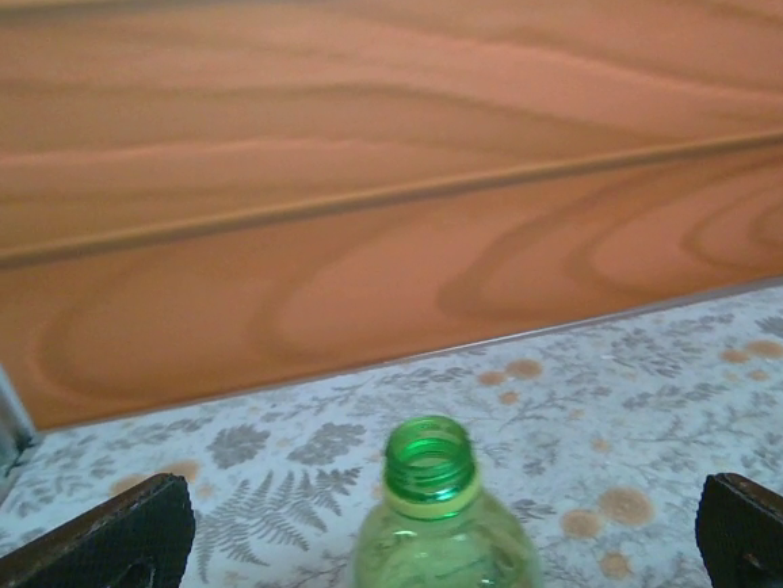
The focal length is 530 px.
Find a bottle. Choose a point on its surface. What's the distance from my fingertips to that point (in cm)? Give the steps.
Where the fingertips would meet: at (443, 500), depth ~ 9.6 cm
Bottle: at (447, 573), depth ~ 15.8 cm
Ahead = object depth - fingertip depth = 15.8 - 9.6 = 6.2 cm
Right of the fingertips ~ 0.2 cm
Down from the fingertips ~ 4.4 cm
Total distance = sqrt(ahead**2 + right**2 + down**2) = sqrt(6.2**2 + 0.2**2 + 4.4**2) = 7.6 cm
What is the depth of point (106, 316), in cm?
55.8
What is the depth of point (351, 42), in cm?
49.8
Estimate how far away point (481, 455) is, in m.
0.464
